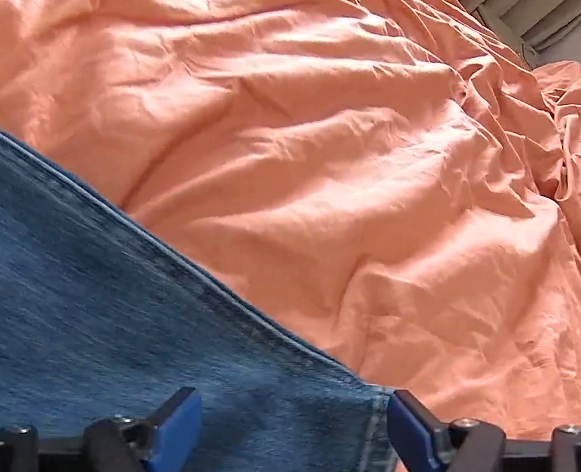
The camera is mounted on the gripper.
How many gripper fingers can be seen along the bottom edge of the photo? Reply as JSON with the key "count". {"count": 2}
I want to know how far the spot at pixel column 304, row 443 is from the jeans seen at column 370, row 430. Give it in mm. 34 millimetres.
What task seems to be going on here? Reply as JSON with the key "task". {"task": "handling a denim garment, perhaps to fold or straighten it"}
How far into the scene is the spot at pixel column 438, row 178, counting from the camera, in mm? 365 millimetres.
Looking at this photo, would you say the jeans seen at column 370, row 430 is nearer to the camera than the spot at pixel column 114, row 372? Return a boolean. False
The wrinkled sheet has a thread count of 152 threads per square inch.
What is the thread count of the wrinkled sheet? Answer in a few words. 152 threads per square inch
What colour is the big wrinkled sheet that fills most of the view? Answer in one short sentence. The wrinkled sheet is orange.
